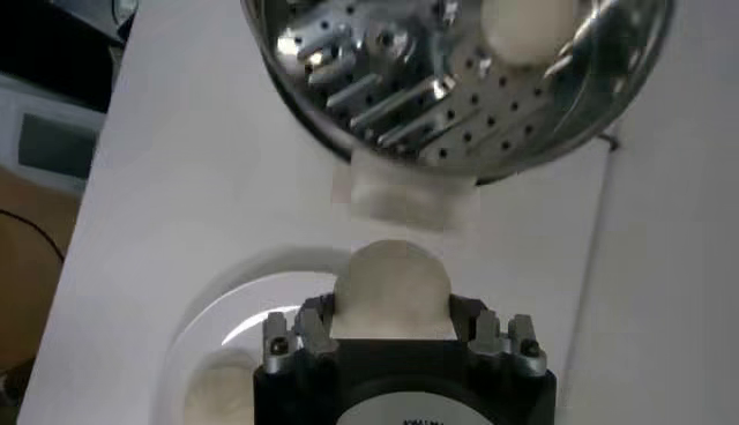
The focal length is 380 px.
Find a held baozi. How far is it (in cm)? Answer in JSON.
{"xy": [392, 289], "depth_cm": 23.0}
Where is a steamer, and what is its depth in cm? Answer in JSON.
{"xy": [462, 81], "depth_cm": 31.0}
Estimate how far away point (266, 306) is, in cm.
42.2
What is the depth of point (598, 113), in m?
0.27
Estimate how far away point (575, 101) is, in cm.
30.4
